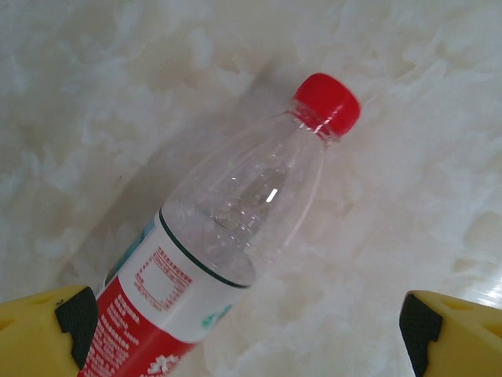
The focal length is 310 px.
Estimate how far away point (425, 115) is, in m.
0.173
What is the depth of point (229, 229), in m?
0.141
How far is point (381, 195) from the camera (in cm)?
17.9
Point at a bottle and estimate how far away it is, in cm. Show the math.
Location: (223, 225)
Endpoints: (171, 194), (260, 274)
Apparent span = sqrt((260 - 171)^2 + (274 - 194)^2) = 120 px
Physical span: about 5.7 cm
Depth = focal length * physical span / apparent span = 310 * 5.7 / 120 = 14.7 cm
